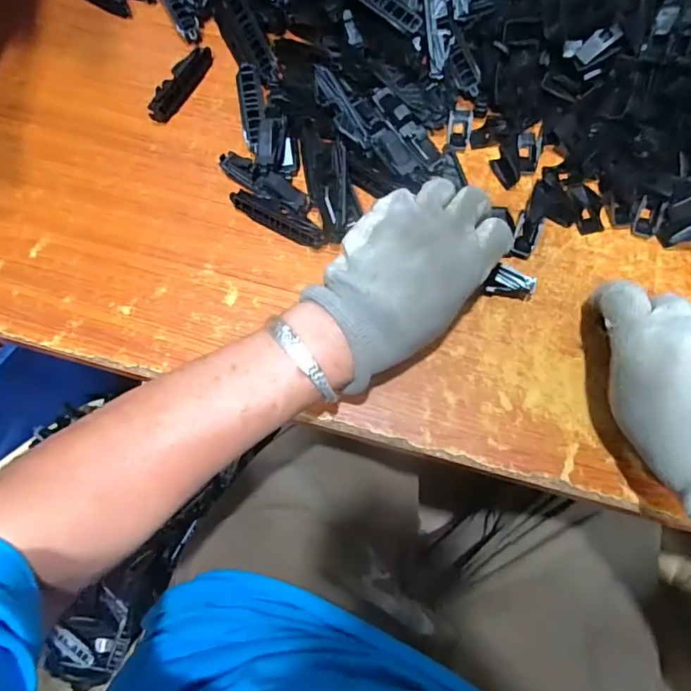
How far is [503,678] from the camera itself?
1.228 ft

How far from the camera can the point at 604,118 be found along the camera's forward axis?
38.4 centimetres

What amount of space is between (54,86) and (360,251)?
342mm

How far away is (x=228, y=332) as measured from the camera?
35.9cm

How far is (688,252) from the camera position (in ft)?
1.206

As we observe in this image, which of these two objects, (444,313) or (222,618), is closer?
(444,313)

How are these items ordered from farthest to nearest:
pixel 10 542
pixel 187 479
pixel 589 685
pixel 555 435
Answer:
pixel 589 685 → pixel 555 435 → pixel 187 479 → pixel 10 542

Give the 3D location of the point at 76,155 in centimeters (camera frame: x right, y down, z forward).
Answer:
(-22.6, -16.0, 40.7)

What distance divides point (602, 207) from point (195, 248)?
0.314m

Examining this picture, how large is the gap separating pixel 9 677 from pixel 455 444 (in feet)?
0.836

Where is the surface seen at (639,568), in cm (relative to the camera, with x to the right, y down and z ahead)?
(27.5, 20.8, 46.2)

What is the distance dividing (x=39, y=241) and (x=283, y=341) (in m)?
0.240

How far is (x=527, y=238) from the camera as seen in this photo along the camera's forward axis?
1.208ft

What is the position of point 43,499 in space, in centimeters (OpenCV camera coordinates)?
(-14.5, 7.3, 23.3)

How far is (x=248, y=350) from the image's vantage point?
0.284 metres

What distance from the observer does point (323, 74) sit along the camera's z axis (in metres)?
0.372

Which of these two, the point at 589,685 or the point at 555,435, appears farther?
the point at 589,685

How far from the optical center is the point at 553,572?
1.423 feet

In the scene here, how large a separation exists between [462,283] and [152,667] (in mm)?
346

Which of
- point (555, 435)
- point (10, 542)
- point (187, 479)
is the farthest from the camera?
point (555, 435)

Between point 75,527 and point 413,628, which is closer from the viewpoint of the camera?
point 75,527

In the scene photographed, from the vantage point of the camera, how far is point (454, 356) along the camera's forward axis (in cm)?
34.7

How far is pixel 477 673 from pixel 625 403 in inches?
9.45
